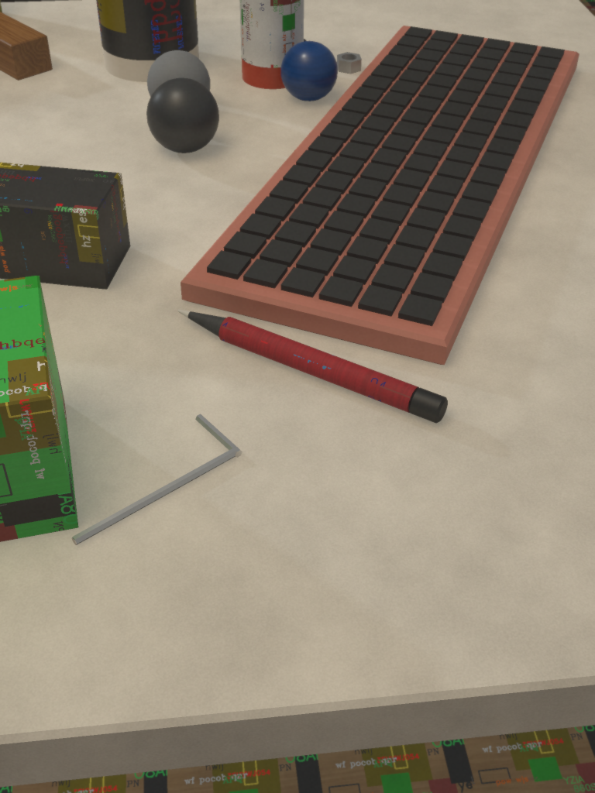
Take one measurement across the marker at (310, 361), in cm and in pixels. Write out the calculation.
True span ≈ 1.1 cm
Edges: (307, 372), (316, 348)
Apparent span = √((316 − 307)² + (372 − 348)²) = 26 px
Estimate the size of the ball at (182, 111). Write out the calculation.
True span ≈ 4.2 cm
Edges: (182, 78), (182, 152)
Apparent span = 152 − 78 = 74 px
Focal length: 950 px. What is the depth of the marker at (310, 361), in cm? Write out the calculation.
Distance = focal length × true span / apparent span = 950 × 1.1 / 26 = 40.2 cm
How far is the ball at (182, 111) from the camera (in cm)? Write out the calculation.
Distance = focal length × true span / apparent span = 950 × 4.2 / 74 = 53.9 cm
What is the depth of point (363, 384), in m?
0.40
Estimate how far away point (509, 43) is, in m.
0.67
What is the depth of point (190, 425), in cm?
39.2
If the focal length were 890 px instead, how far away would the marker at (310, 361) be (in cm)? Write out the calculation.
Distance = focal length × true span / apparent span = 890 × 1.1 / 26 = 37.7 cm
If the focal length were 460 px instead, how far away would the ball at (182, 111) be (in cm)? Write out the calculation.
Distance = focal length × true span / apparent span = 460 × 4.2 / 74 = 26.1 cm
